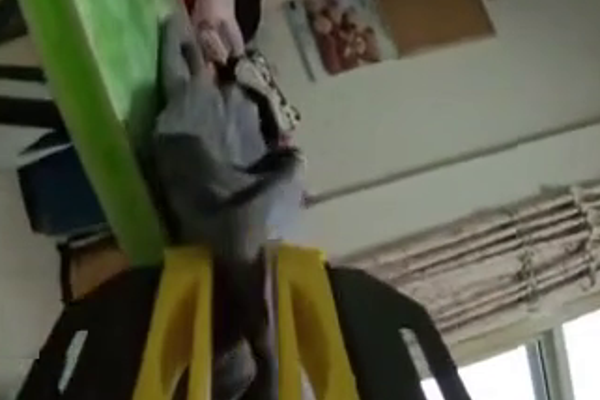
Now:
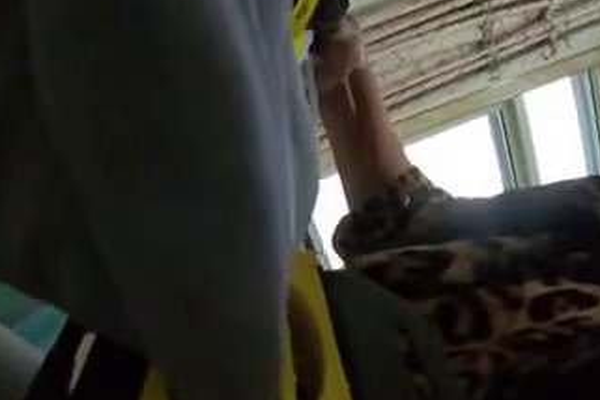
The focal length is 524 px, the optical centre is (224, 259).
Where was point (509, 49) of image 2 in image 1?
[549, 280]
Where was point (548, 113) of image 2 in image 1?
[587, 344]
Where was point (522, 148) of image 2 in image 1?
[559, 380]
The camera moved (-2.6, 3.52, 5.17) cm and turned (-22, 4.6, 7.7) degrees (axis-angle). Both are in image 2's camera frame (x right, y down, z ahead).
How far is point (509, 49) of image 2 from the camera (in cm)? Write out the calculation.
In image 1: (549, 280)
Lens distortion: too large to triangulate
Depth by eye ≈ 234.2 cm
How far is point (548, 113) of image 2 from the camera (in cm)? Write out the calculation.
In image 1: (587, 344)
Lens distortion: too large to triangulate
Depth by eye ≈ 298.6 cm
